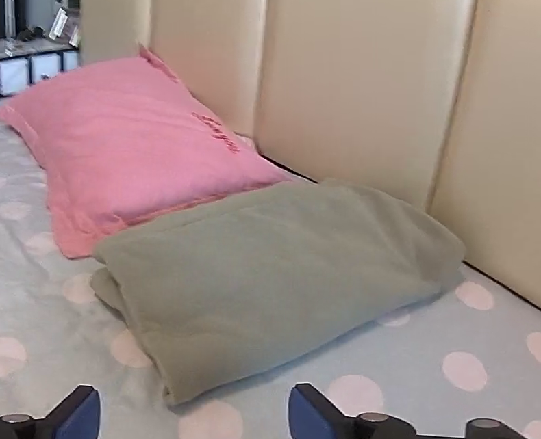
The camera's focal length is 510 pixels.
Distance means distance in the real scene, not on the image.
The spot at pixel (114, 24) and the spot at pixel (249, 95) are 0.615 m apart.
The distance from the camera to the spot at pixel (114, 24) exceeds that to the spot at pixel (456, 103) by 0.649 m.
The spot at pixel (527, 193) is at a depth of 0.743 m.
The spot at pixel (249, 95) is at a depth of 1.135 m.
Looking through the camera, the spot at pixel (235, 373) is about 0.534 m away.
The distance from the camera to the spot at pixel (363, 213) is 0.793 m.
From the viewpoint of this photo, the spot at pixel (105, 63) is 1.196 m away.
